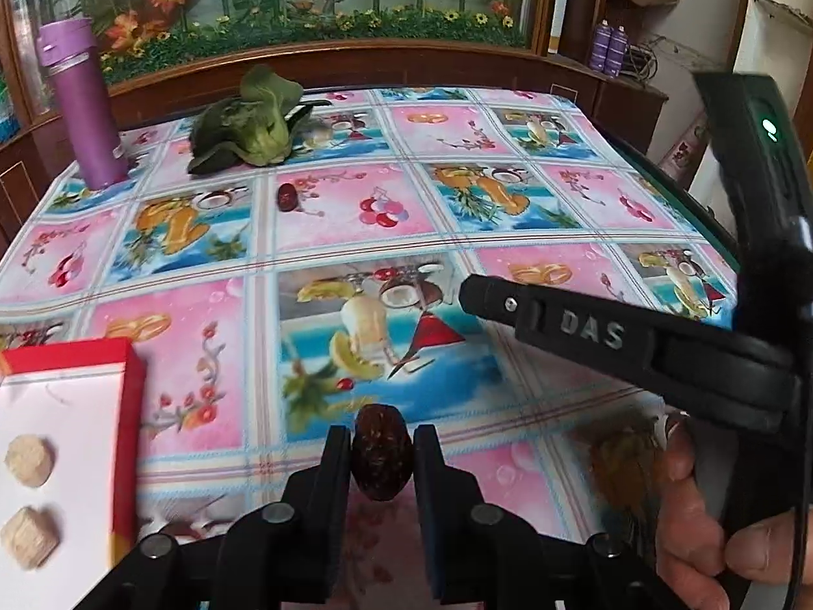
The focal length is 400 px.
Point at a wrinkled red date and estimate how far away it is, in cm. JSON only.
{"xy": [381, 454], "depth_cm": 11.0}
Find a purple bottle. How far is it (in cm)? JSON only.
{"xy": [84, 99], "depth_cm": 28.5}
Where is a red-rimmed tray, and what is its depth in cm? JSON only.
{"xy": [77, 395], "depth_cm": 19.3}
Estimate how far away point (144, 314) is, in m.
0.24
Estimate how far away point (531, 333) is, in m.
0.11
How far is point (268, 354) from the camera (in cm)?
22.5
